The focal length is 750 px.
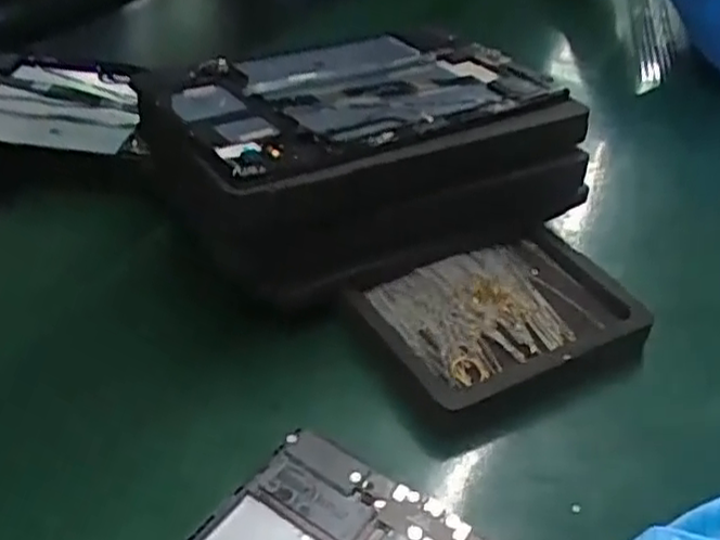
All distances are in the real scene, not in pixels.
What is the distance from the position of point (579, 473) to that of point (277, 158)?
218 mm

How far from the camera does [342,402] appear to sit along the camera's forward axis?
1.294ft

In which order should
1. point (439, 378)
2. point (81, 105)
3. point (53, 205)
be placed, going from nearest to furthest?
point (439, 378) < point (53, 205) < point (81, 105)

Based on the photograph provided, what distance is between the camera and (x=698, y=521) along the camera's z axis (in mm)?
278

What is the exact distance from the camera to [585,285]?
458mm

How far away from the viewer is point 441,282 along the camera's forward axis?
44.9 cm

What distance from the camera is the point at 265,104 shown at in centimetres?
45.2

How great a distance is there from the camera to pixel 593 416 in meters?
0.393

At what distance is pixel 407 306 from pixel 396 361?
0.049 m

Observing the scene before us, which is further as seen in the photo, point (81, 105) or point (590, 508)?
point (81, 105)

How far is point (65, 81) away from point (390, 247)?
338 mm

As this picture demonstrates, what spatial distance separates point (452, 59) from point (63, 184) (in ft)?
0.934

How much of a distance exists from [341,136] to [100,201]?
19.2 centimetres

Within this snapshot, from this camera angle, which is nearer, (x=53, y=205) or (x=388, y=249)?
(x=388, y=249)

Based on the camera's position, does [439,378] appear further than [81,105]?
No

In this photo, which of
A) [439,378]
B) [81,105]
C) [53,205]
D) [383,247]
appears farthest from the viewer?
[81,105]

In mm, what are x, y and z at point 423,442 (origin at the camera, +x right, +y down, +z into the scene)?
(33, 89, 390)

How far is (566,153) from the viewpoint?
0.472 meters

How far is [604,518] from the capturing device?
13.71 inches

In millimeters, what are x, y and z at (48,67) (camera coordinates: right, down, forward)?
(-263, -171, 636)

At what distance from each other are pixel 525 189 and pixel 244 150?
182mm

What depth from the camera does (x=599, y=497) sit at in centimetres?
35.7

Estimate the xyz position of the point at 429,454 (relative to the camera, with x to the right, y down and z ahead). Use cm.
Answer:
(3.6, 9.6, 38.9)
